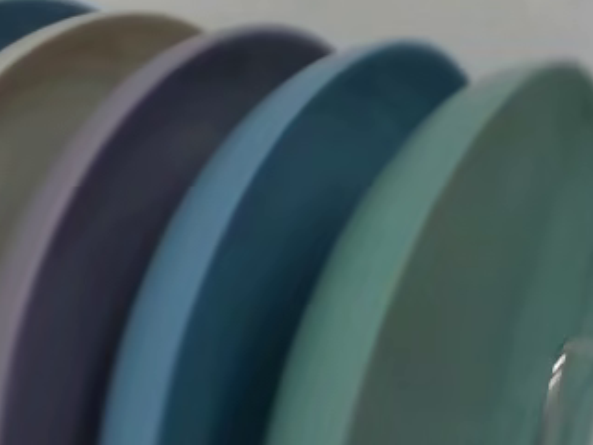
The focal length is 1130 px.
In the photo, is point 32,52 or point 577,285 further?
point 577,285

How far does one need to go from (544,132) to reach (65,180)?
0.12m

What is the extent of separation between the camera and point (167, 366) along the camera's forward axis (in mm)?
216

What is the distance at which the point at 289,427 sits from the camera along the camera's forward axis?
21.4 cm

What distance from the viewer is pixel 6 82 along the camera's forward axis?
0.27 metres

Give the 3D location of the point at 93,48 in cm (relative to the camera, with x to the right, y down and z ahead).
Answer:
(-5.1, -4.4, 29.5)

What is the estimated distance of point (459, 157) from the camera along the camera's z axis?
223mm

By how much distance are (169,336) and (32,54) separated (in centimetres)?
9.5

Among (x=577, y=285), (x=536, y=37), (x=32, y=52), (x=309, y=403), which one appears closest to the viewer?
(x=309, y=403)

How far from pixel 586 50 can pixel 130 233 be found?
22.7 centimetres

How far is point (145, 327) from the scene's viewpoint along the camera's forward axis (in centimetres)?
22.2

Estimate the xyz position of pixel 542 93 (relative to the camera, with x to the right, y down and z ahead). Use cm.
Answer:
(5.9, -3.1, 27.0)

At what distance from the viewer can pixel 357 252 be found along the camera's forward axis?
8.61 inches

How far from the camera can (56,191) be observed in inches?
9.54

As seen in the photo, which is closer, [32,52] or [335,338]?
[335,338]

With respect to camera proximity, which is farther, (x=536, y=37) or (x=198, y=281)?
(x=536, y=37)

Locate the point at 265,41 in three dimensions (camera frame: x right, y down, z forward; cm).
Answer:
(-0.8, -4.6, 29.2)

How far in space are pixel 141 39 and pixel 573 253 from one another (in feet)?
0.47

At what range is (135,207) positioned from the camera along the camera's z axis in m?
0.26

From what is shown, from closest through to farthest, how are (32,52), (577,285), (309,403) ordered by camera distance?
(309,403)
(32,52)
(577,285)

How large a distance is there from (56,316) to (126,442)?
1.43 inches

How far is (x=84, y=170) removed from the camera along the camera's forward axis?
0.24 m
